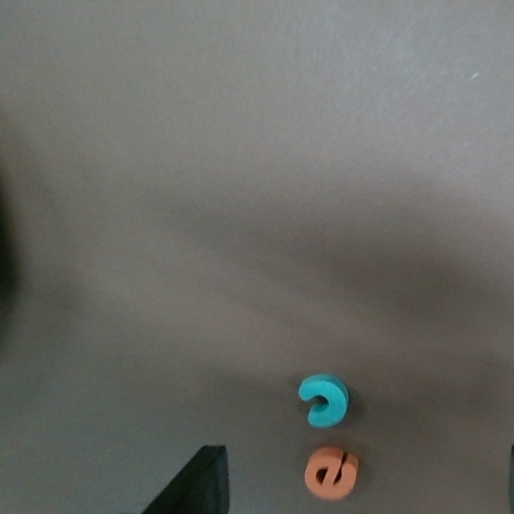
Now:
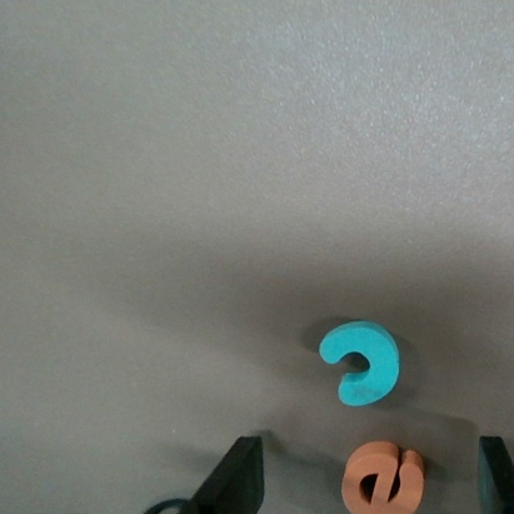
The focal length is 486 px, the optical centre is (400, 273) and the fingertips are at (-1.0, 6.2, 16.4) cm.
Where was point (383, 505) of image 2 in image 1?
[330, 487]
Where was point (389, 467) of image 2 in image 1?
[335, 465]
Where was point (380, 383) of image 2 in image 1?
[335, 415]
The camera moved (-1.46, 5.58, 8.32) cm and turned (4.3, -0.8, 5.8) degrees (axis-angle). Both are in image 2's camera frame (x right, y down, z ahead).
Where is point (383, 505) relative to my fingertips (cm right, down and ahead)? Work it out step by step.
Match in image 1: (330, 487)
Lens distortion: small
Corrected for the turn = (330, 487) rotated by (-4.3, 0.8, -5.8) degrees = (359, 538)
Shift in y = 538 - 505 = 33 px
Pixels from centre = 538 - 273 = 265 px
Depth = (focal length × move down - pixels from centre × move ahead) / shift = (486 × 5.58 - 265 × 8.32) / 33 = (2711.88 - 2204.8) / 33 = 507.08 / 33 = 15.4 cm
Right of the camera = (x - centre x) × depth / focal length = (383 - 400) × 15.4 / 486 = -0.5 cm
Down from the camera = (y - centre y) × depth / focal length = (505 - 273) × 15.4 / 486 = 7.4 cm
Offset = (right, down, depth) - fingertips = (-0.5, 7.4, 15.4) - (-1.0, 6.2, 16.4) = (0.5, 1.2, -1.0) cm
Between the fingers? maybe
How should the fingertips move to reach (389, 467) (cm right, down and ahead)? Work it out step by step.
Match in image 1: (335, 465)
Lens distortion: small
Corrected for the turn = (335, 465) rotated by (-4.3, 0.8, -5.8) degrees = (362, 514)
Shift in y = 514 - 467 = 47 px
Pixels from centre = 514 - 273 = 241 px
Depth = (focal length × move down - pixels from centre × move ahead) / shift = (486 × 5.58 - 241 × 8.32) / 47 = (2711.88 - 2005.12) / 47 = 706.76 / 47 = 15.0 cm
Right of the camera = (x - centre x) × depth / focal length = (389 - 400) × 15.0 / 486 = -0.3 cm
Down from the camera = (y - centre y) × depth / focal length = (467 - 273) × 15.0 / 486 = 6.0 cm
Offset = (right, down, depth) - fingertips = (-0.3, 6.0, 15.0) - (-1.0, 6.2, 16.4) = (0.7, -0.2, -1.4) cm
Between the fingers? yes
